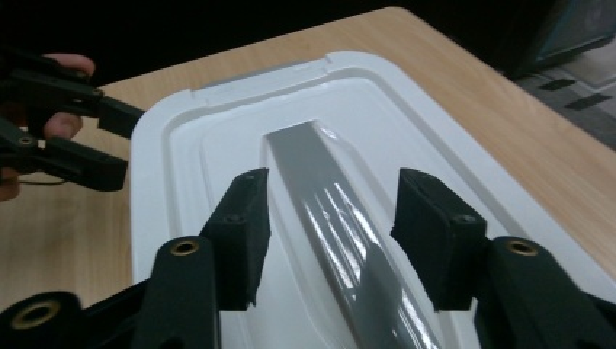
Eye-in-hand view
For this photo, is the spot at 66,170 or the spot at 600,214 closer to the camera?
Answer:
the spot at 66,170
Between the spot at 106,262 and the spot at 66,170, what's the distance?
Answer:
about 5.2 inches
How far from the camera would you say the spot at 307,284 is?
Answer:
about 6.5 inches
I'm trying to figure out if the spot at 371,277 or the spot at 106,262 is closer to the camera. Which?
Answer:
the spot at 371,277
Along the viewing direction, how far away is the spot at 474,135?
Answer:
about 13.5 inches
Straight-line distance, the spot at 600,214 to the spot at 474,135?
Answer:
about 5.1 inches
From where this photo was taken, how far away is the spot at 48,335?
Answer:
about 1.9 inches
